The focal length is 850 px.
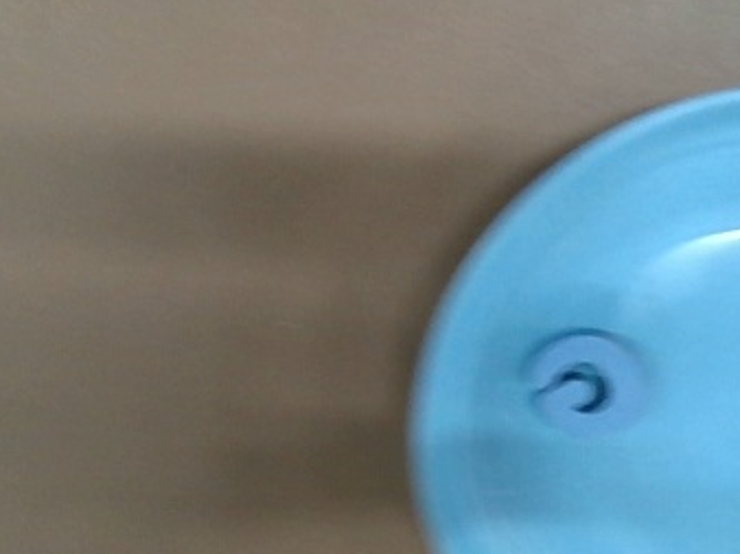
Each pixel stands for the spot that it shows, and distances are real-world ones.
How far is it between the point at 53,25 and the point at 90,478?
0.139 meters

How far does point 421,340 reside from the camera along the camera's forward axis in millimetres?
254

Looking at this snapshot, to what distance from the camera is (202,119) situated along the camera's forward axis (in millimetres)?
254

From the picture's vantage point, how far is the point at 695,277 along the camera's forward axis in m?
0.229

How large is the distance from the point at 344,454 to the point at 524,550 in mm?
63

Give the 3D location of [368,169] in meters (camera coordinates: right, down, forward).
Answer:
(0.000, -0.030, 0.247)

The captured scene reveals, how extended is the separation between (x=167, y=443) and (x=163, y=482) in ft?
0.046

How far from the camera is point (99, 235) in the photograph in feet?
0.875

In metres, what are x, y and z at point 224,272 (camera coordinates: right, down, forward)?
(-0.043, -0.001, 0.262)

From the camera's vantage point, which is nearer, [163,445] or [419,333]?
[419,333]

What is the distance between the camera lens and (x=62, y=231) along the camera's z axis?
0.269 meters

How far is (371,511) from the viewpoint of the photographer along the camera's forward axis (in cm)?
26.8

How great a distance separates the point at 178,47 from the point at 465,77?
0.081 m

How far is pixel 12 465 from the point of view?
0.289 metres

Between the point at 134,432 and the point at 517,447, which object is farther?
the point at 134,432

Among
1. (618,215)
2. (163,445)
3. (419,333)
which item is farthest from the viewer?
(163,445)

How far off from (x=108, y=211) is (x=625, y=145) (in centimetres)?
15.1

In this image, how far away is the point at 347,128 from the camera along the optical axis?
0.246 m

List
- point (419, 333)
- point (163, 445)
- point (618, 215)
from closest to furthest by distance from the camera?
point (618, 215) < point (419, 333) < point (163, 445)

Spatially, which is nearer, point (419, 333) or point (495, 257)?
point (495, 257)

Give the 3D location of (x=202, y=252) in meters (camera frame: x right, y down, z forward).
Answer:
(-0.049, -0.007, 0.262)

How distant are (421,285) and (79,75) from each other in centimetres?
11.4

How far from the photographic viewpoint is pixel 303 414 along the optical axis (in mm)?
266
